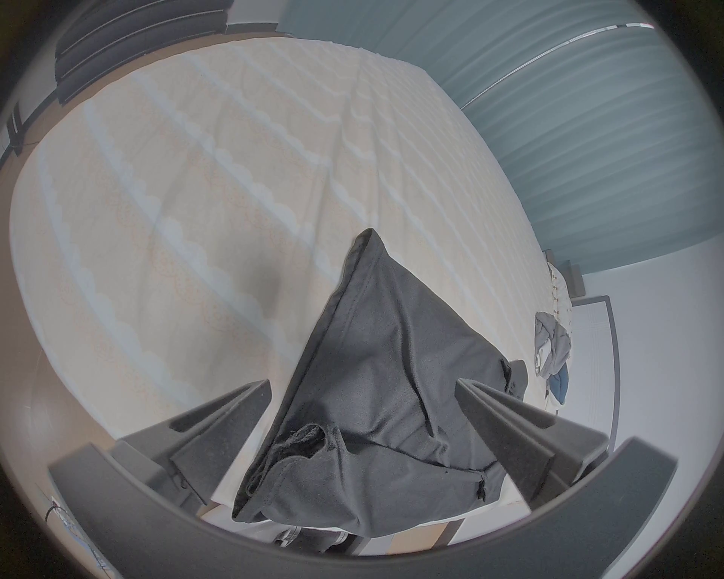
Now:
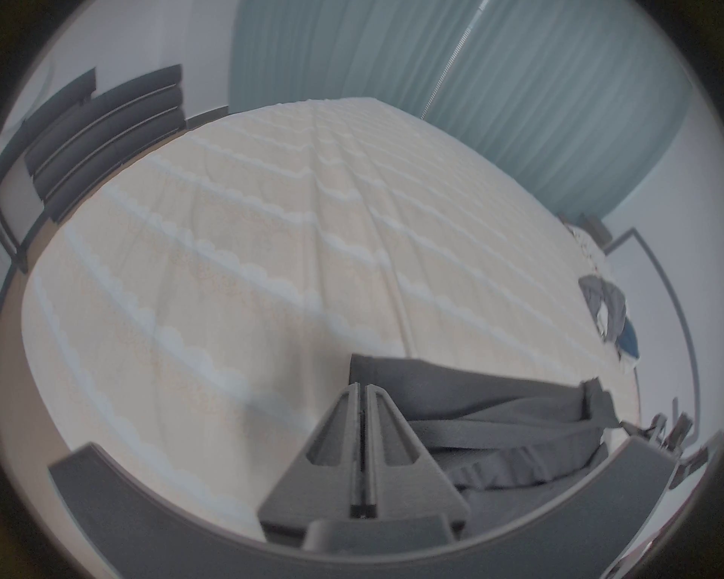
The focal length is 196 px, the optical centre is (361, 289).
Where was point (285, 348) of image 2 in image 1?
[272, 265]
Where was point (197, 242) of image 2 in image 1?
[217, 150]
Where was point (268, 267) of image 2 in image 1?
[276, 192]
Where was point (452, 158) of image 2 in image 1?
[472, 158]
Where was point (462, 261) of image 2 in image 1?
[440, 249]
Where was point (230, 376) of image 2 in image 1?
[219, 276]
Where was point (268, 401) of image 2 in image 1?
[246, 304]
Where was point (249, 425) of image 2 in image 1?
[224, 321]
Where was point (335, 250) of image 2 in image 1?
[337, 198]
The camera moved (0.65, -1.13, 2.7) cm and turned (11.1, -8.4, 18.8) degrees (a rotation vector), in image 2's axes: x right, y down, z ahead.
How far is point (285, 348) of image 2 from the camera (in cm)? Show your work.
Same point in image 1: (272, 265)
Lens distortion: small
With the camera's turn undone = (272, 265) rotated by (-11.1, 8.4, -18.8) degrees = (307, 327)
Parallax in x = 307 - 285 = 22 px
Pixels from centre = 307 - 361 = -54 px
Depth = (focal length * move right - pixels from centre * move ahead) / parallax = (196 * 0.65 - (-54) * 2.7) / 22 = (127.4 - (-145.8)) / 22 = 273.2 / 22 = 12.4 cm
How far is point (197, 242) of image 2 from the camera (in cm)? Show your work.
Same point in image 1: (217, 150)
Lens distortion: too large to triangulate
Estimated depth ~ 14.3 cm
